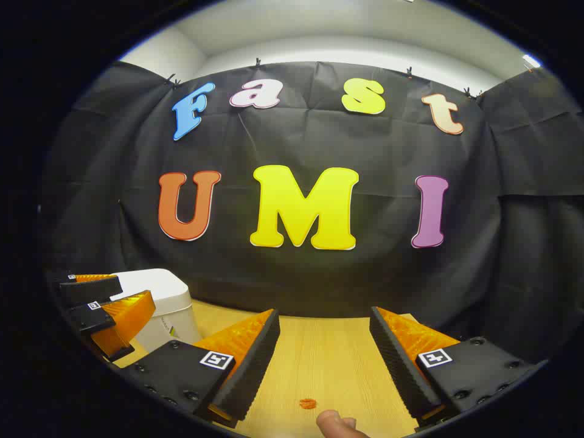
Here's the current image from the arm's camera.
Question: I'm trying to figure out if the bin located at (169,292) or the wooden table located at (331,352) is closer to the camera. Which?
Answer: The bin

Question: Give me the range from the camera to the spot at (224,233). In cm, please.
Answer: 66 centimetres

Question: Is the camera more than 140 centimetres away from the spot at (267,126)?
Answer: No

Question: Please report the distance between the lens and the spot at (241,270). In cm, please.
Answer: 66 centimetres

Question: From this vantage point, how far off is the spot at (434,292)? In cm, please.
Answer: 59 centimetres

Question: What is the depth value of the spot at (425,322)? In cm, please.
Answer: 59 centimetres

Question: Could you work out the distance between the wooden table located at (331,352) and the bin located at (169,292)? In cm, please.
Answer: 48 centimetres

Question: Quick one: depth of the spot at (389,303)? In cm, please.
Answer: 61 centimetres

